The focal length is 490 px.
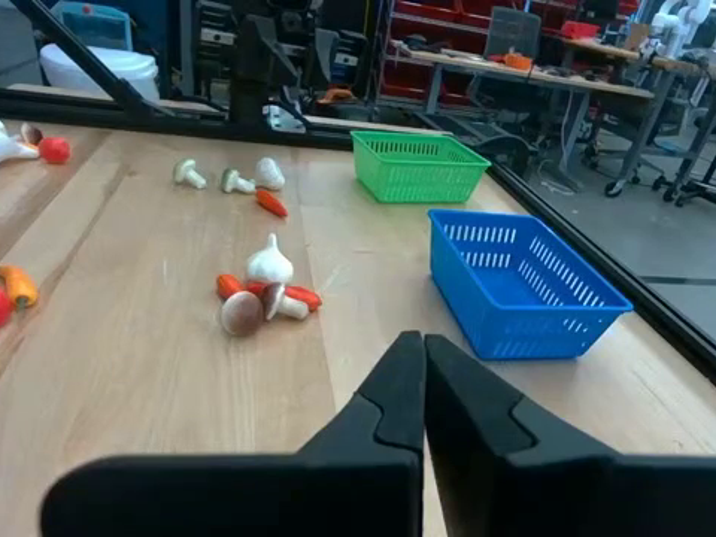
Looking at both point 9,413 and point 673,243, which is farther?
point 673,243

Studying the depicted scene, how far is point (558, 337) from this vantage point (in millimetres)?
340

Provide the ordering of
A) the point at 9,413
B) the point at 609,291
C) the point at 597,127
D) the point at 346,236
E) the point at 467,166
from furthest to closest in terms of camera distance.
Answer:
the point at 597,127, the point at 467,166, the point at 346,236, the point at 609,291, the point at 9,413

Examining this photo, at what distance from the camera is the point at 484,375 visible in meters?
0.08

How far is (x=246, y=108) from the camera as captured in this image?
0.68m

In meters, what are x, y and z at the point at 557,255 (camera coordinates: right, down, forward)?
(0.174, -0.011, 0.415)

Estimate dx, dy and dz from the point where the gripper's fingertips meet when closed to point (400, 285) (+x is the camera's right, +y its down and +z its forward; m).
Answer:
(0.024, -0.004, 0.318)

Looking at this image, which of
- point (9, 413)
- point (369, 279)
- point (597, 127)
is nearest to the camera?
point (9, 413)

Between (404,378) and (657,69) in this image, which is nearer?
(404,378)

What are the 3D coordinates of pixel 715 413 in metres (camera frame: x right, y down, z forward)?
(0.258, 0.105, 0.337)

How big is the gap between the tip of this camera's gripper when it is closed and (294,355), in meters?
0.23

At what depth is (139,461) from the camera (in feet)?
0.12

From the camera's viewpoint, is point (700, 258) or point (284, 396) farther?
point (700, 258)

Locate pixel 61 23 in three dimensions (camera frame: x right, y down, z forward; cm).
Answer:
(-36.3, -30.2, 60.4)

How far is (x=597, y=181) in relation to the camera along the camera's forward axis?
373.0cm

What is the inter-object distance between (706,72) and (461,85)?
1.57m

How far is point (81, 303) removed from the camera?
342mm

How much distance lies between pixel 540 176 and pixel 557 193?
27.6cm

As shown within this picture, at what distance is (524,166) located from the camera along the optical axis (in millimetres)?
801

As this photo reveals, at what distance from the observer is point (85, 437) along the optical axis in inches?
9.93

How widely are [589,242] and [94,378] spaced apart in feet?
1.61

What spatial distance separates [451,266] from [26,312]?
30.2 centimetres

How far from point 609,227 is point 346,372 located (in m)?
3.05

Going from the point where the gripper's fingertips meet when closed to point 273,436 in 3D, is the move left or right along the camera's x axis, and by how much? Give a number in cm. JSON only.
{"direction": "left", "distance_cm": 6.1}

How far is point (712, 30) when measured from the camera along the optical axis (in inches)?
131.03

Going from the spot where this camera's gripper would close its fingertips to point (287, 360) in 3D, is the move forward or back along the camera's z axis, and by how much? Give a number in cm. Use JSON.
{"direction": "forward", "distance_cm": 21.5}

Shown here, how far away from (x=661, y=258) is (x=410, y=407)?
121.68 inches
